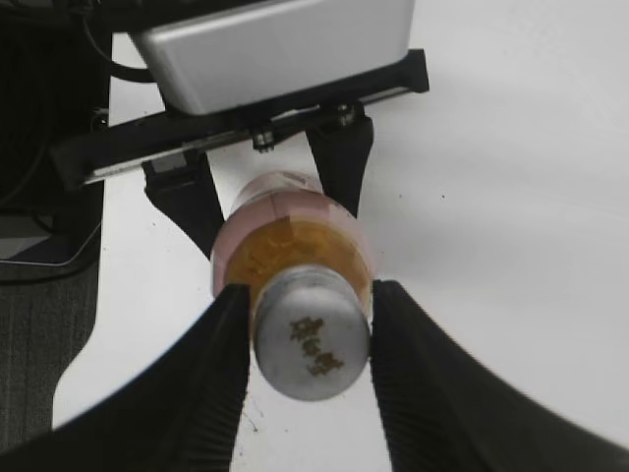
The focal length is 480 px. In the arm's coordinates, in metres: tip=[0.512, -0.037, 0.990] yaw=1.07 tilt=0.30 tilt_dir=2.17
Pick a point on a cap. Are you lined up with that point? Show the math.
Cap: at (312, 333)
Spot straight below the gripper: (312, 319)
Error right in the picture: about -0.001 m
Error up in the picture: about 0.000 m
Picture right, in the arm's axes = (cos(yaw), sin(yaw)) = (cos(1.07), sin(1.07)) = (0.480, 0.877)
Picture up, in the arm's axes = (-sin(yaw), cos(yaw)) = (-0.877, 0.480)
Move = error right * picture right + error up * picture up = -0.001 * (0.480, 0.877) + 0.000 * (-0.877, 0.480) = (0.000, -0.001) m
Target = tip + move = (0.512, -0.037) + (0.000, -0.001) = (0.512, -0.038) m
Length of the move = sqrt(0.000^2 + (-0.001)^2) = 0.001 m
Lined up (within 0.02 m)? 0.001 < 0.02, so yes
